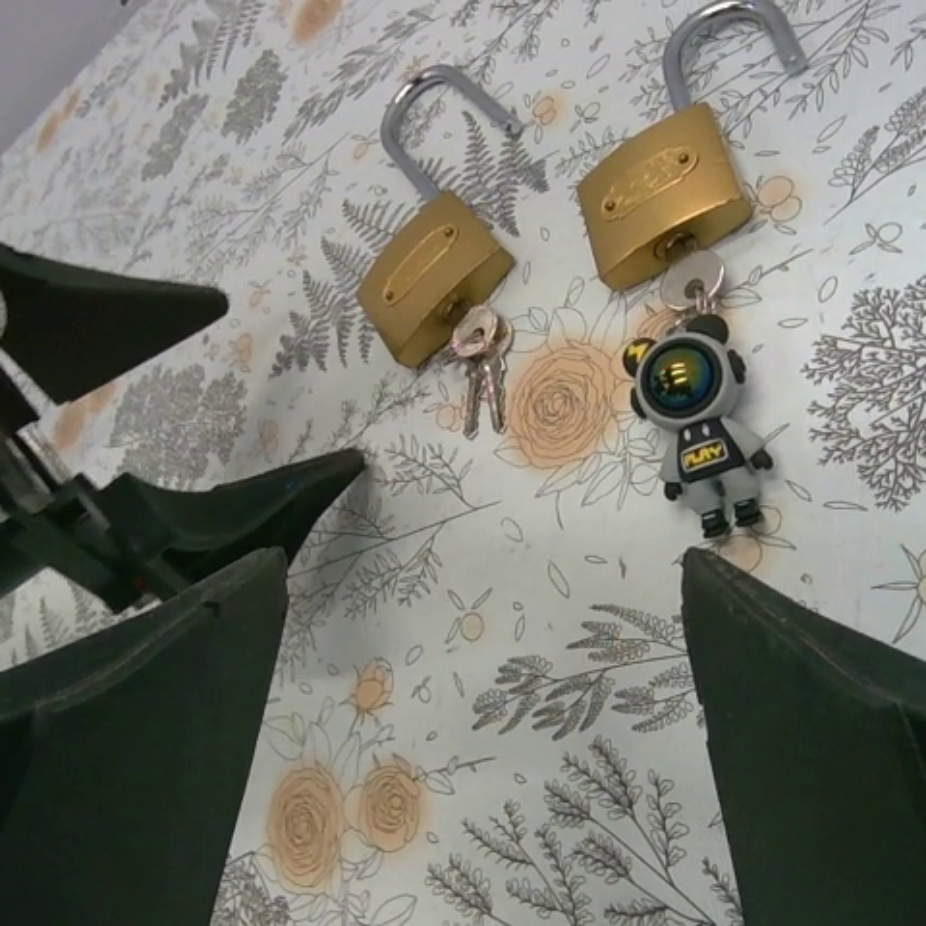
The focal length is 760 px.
How far am I from the small figure charm near (687, 375), measured at the fingertips? Use a full sentence. The distance separating the small figure charm near (687, 375) from the fingertips is 3.3 inches.
Current distance from fingertips to the silver shackle near (435, 76)? Use a full sentence. Measured at the fingertips, my distance to the silver shackle near (435, 76) is 10.4 inches.
The brass padlock near (666, 193), left or right of the fingertips, and how much? Use a full sentence. Lining my fingers up with the brass padlock near (666, 193) takes a sideways move of 2.1 inches to the right.
Along the approach vector, what's the offset from the TCP to the brass padlock near (666, 193)? Use a full sentence. The along-axis distance from the fingertips to the brass padlock near (666, 193) works out to 4.9 inches.
